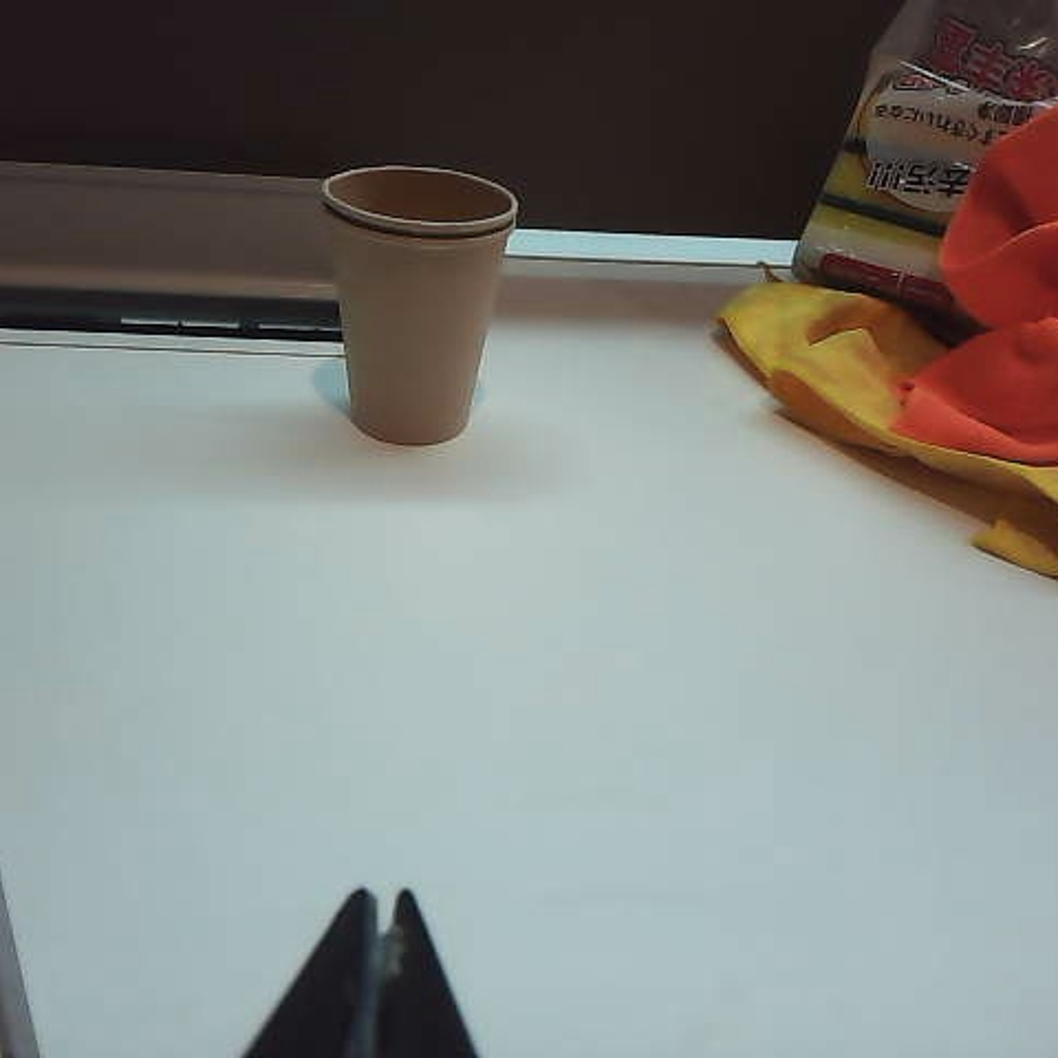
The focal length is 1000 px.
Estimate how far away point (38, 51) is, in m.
0.535
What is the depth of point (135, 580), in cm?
34.0
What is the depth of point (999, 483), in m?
0.412
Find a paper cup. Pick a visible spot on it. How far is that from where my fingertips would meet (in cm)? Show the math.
Where the fingertips would meet: at (375, 916), depth ≈ 9.6 cm
Paper cup: at (415, 307), depth ≈ 39.0 cm
Ahead = object depth - fingertip depth = 39.0 - 9.6 = 29.4 cm
Right of the fingertips ≈ -1.2 cm
Down from the fingertips ≈ -12.2 cm
Distance = sqrt(ahead^2 + right^2 + down^2) = sqrt(29.4^2 + (-1.2)^2 + (-12.2)^2) = 31.9 cm
